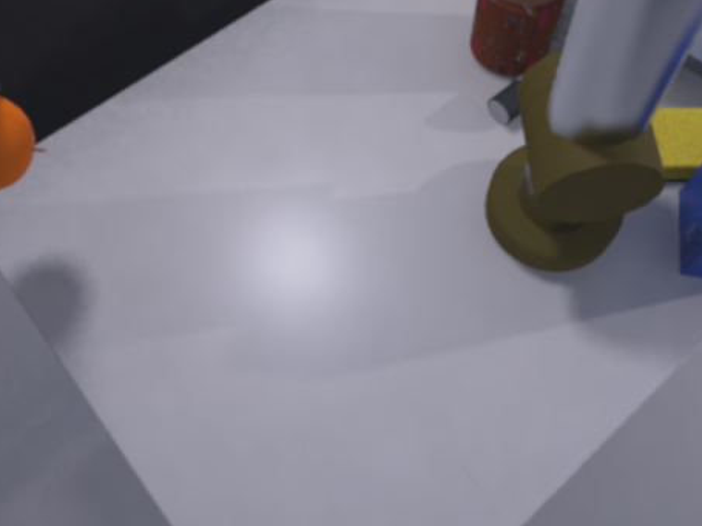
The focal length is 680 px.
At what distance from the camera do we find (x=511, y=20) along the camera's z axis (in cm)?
65.1

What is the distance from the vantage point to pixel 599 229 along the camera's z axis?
2.048ft

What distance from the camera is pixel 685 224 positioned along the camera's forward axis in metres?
0.640

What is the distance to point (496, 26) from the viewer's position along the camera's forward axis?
67.0 centimetres

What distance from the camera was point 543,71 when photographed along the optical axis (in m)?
0.526
